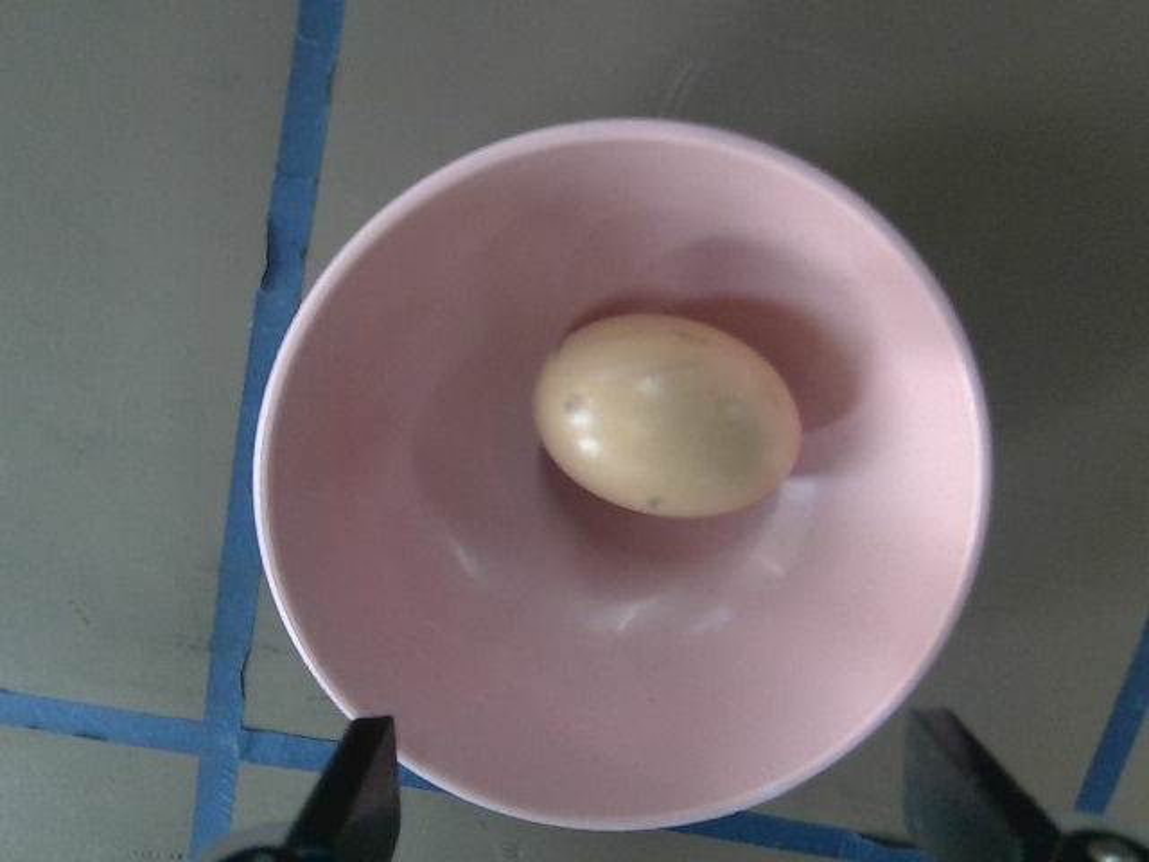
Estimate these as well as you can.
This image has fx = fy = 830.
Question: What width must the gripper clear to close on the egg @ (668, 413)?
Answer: around 6 centimetres

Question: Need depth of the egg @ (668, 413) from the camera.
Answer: around 17 centimetres

